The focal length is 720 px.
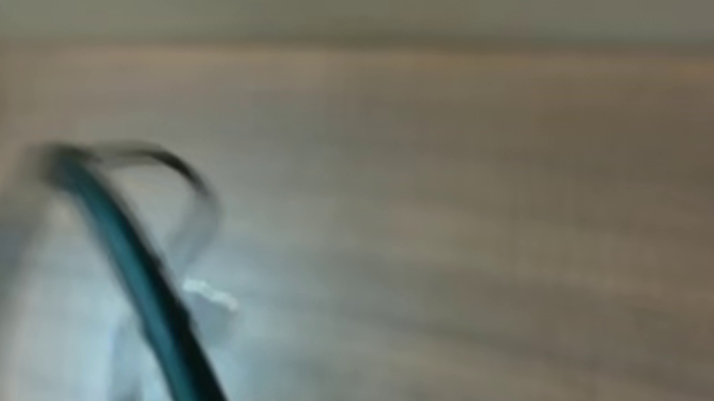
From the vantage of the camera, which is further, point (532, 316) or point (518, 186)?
point (518, 186)

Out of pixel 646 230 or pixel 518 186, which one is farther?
pixel 518 186

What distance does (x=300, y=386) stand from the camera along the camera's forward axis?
18.67 inches

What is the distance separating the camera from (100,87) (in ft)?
2.21

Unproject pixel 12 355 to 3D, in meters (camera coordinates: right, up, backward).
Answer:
(-0.283, -0.127, -0.544)

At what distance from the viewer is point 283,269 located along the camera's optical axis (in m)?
0.52

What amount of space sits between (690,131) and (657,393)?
17.5 centimetres

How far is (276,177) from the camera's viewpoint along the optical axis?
56.4cm

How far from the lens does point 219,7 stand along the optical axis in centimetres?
61.3

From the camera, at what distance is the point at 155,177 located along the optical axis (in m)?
0.60

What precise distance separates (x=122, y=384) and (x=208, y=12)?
32.5 cm

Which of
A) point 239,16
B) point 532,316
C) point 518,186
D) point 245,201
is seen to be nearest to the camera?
point 532,316

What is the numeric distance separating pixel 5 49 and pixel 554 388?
0.65 meters

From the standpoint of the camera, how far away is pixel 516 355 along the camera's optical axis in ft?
1.48

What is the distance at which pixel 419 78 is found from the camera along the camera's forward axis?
57.6 centimetres

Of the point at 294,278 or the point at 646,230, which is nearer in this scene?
the point at 646,230

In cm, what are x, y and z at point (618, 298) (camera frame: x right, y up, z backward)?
(15.5, -6.0, -45.6)

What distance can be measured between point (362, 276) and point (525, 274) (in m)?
0.11

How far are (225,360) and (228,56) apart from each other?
285mm

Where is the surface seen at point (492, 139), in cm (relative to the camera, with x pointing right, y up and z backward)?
(9.3, 4.1, -53.2)

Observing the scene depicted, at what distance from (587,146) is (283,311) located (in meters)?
0.23

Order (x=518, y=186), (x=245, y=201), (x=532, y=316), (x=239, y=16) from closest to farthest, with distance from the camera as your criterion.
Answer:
(x=532, y=316), (x=518, y=186), (x=245, y=201), (x=239, y=16)

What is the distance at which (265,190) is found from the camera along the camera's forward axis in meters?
0.56
